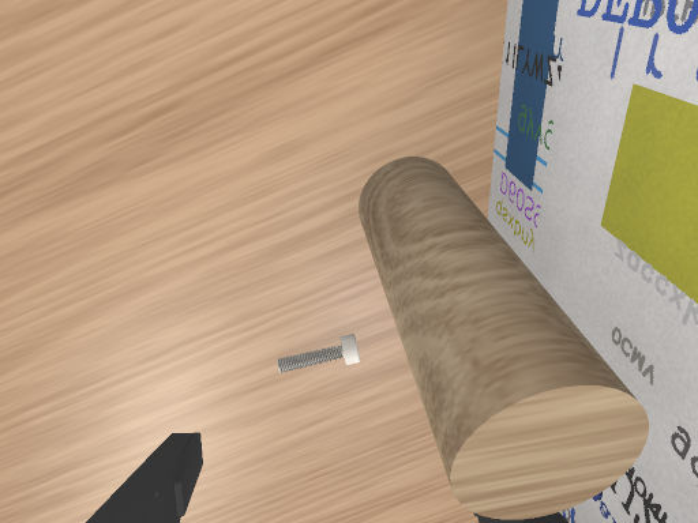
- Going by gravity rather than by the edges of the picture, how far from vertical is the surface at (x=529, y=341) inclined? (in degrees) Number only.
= 0
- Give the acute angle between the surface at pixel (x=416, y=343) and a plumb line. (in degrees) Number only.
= 0
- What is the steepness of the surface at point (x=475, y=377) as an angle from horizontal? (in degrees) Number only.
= 90
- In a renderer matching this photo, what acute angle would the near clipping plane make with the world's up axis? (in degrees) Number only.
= 58
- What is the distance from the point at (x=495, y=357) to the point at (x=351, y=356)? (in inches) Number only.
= 4
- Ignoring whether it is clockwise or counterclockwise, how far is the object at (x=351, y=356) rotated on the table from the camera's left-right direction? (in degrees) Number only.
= 11
